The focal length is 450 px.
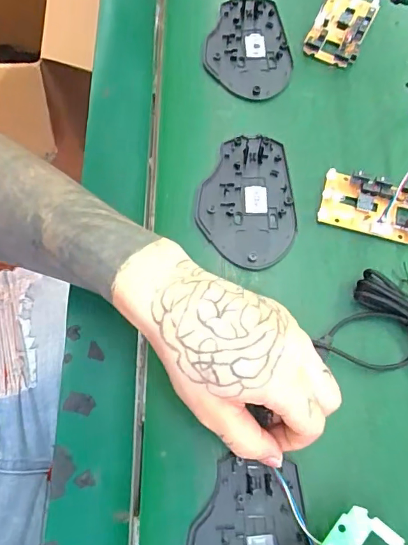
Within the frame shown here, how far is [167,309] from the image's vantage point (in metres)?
0.237

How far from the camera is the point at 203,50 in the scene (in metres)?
0.398

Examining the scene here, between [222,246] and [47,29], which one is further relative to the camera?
[47,29]

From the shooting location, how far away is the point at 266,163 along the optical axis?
0.357m

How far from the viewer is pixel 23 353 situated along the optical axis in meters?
0.455

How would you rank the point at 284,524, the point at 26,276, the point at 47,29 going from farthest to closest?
the point at 47,29
the point at 26,276
the point at 284,524

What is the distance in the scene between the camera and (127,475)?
10.81 inches

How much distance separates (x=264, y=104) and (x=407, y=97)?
123mm

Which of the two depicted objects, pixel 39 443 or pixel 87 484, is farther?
pixel 39 443

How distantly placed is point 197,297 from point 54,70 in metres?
0.421

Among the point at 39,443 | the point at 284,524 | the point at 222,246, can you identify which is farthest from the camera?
the point at 39,443

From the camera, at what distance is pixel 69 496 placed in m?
0.270

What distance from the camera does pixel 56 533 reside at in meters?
0.263

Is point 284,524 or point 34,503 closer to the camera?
point 284,524

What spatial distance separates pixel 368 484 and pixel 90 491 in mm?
178

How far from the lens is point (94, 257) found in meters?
0.246

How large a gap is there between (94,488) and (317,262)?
214 millimetres

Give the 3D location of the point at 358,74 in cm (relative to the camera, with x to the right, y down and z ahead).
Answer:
(13.3, -17.0, 39.4)

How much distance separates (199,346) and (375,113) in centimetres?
27.1

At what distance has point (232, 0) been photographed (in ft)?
1.375

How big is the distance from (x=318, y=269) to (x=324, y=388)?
0.104 m

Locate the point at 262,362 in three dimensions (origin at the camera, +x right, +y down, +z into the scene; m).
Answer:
(0.030, 0.046, 0.227)

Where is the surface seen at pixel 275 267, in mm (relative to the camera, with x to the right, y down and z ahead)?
(52, -4, 327)
